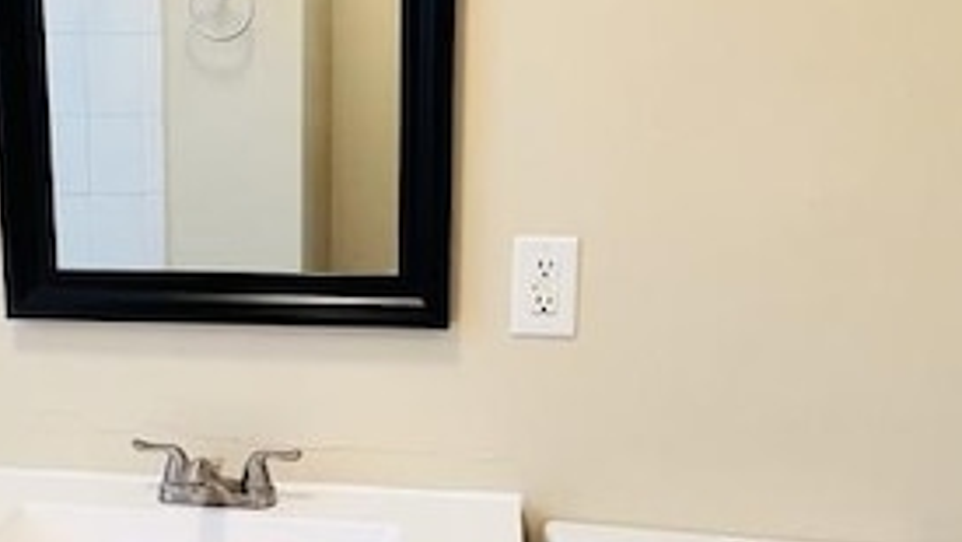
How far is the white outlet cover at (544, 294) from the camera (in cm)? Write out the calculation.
Edge pixels: (545, 234), (542, 340)
Physical span ≈ 12.8 cm
Span in the image = √((545 - 542)² + (340 - 234)²) = 106 px
Focal length ≈ 1230 px
Distance = focal length × physical span / span in the image = 1230 × 12.8 / 106 = 148.5 cm
